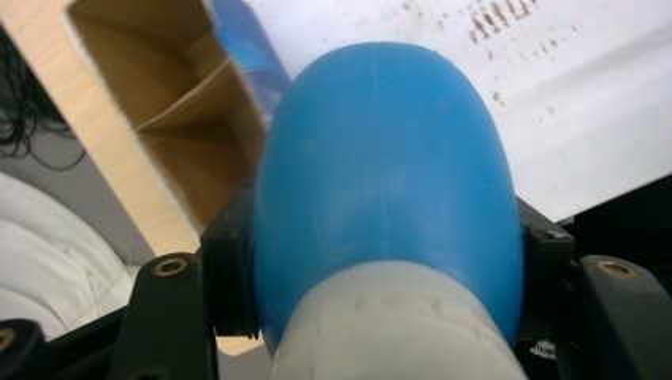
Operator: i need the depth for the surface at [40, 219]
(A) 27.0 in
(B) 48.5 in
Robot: B
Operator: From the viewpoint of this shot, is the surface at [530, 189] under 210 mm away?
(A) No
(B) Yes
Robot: A
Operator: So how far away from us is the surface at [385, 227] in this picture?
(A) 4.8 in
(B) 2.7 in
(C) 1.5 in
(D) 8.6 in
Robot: B
